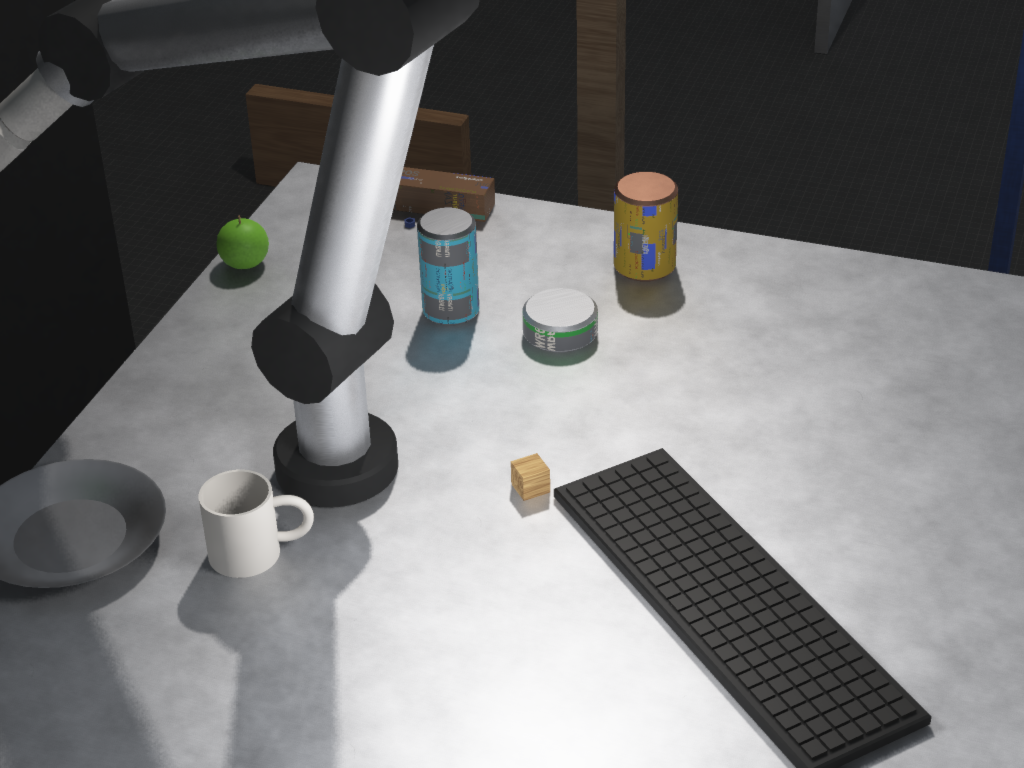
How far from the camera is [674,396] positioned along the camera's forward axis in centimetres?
203.3

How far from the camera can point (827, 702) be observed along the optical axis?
164.3 centimetres

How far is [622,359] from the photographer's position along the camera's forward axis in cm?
209.0

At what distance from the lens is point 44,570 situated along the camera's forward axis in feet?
6.00

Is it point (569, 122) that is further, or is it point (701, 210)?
point (569, 122)

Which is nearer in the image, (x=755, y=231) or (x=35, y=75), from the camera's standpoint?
(x=35, y=75)

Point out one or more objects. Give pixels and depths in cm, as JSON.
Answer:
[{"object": "plate", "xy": [76, 522], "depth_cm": 188.4}]

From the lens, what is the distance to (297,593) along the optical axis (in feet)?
5.90

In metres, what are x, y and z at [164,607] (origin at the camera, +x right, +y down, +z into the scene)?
(-0.330, 0.212, 1.787)

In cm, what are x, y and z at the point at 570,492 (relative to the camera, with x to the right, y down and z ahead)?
(5.8, 10.8, 188.2)

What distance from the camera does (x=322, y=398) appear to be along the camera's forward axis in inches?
71.41

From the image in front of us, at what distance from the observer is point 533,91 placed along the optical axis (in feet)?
15.12

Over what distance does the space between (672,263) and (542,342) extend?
0.711 ft

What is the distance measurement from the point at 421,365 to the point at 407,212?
0.33 metres

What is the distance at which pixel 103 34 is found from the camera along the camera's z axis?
189.6 cm

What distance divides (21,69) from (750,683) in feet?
4.15

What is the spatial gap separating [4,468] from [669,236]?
951mm
